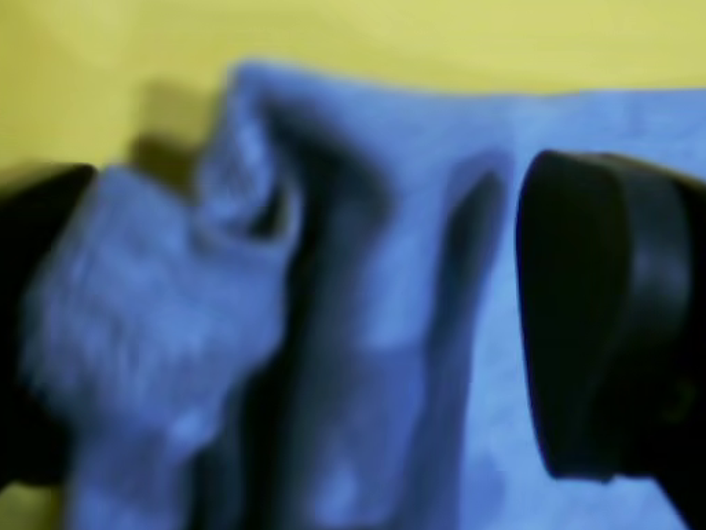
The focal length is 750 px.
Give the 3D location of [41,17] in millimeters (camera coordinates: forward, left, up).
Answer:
(126, 53, 42)

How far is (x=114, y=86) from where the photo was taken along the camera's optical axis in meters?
0.130

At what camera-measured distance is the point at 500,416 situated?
13.9 centimetres

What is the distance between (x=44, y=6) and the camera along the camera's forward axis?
12.7cm

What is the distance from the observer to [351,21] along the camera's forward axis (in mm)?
153

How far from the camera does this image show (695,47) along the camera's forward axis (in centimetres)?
19.8

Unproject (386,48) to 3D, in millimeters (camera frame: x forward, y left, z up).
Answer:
(156, -7, 45)

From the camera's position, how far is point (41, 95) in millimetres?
124

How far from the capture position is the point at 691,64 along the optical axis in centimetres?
19.5

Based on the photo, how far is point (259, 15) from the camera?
0.474 ft

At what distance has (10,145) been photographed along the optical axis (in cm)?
12.1

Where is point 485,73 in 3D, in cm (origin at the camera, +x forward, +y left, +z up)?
(16.6, -2.9, 4.2)
